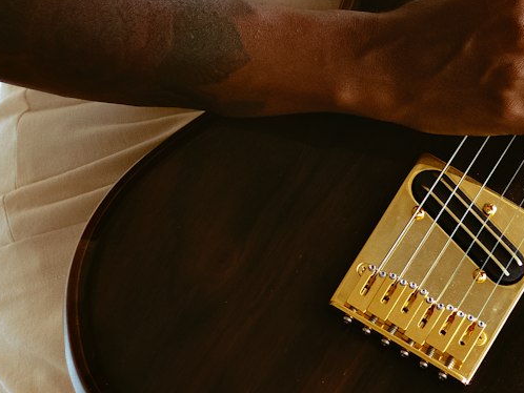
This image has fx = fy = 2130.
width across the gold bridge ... 79 mm
